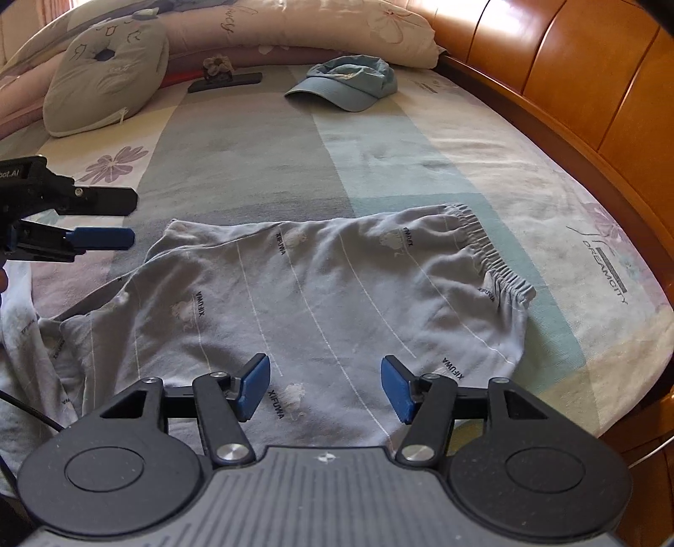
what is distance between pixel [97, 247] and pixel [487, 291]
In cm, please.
~31.2 centimetres
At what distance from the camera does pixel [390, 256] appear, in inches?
~10.2 inches
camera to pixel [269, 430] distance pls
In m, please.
~0.175 metres
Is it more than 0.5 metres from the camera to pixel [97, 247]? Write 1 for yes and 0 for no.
0
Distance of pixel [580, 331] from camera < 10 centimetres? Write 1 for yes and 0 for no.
0
